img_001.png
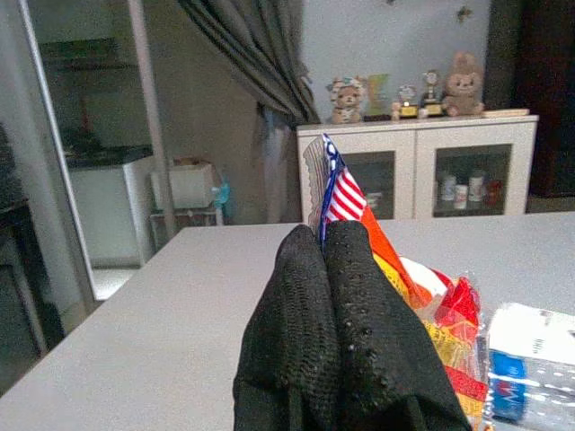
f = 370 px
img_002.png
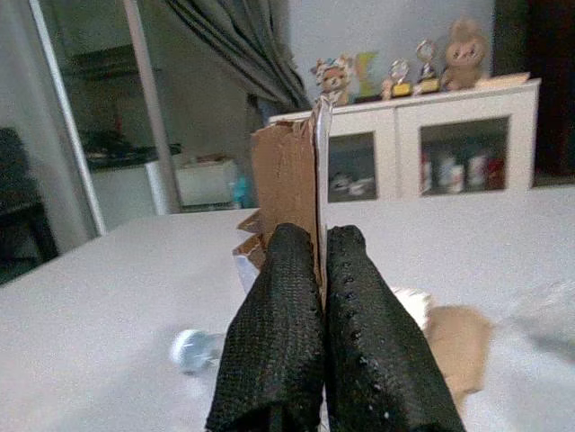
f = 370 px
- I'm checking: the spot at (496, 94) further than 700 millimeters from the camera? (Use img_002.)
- yes
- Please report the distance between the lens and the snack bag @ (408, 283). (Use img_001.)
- 120 millimeters.
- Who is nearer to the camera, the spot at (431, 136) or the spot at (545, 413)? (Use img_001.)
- The spot at (545, 413) is nearer.
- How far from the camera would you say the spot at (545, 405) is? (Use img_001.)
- Around 278 millimeters.
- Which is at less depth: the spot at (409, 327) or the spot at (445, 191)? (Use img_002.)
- The spot at (409, 327).
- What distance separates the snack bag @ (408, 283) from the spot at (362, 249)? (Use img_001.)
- Straight line: 48 millimeters.
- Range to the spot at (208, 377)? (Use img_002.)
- The camera is 282 millimeters from the spot at (208, 377).
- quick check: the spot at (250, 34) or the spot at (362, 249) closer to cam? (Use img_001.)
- The spot at (362, 249) sits closer.
